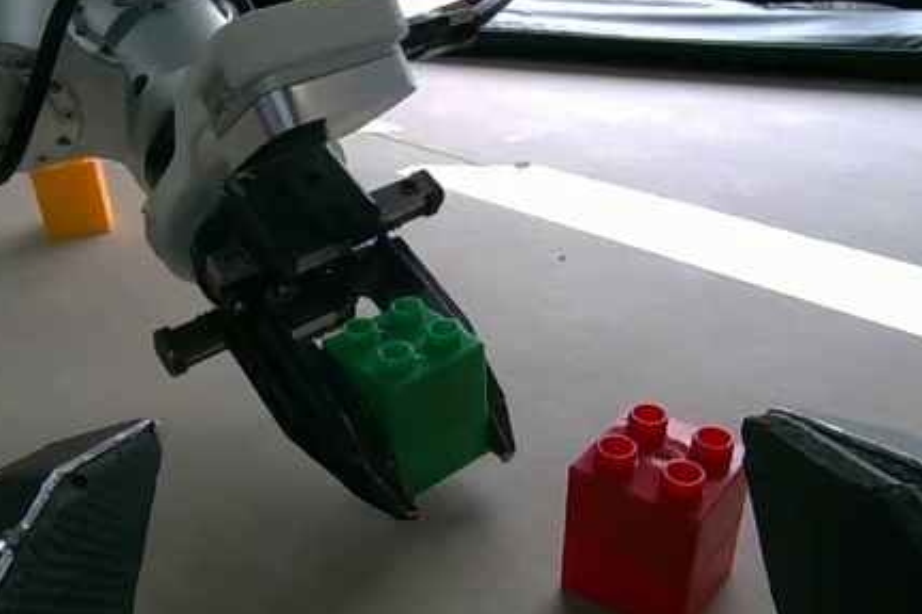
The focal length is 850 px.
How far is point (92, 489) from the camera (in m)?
0.080
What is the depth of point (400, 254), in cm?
25.3
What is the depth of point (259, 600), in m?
0.203
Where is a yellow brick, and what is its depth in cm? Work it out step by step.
Position in the image: (69, 190)
Opposite edges: (40, 207), (106, 192)
Size in pixels = sqrt((106 - 40)^2 + (207 - 192)^2) = 68 px
Physical size ≈ 3.3 cm
Depth = focal length * physical size / size in pixels = 850 * 3.3 / 68 = 41.2 cm
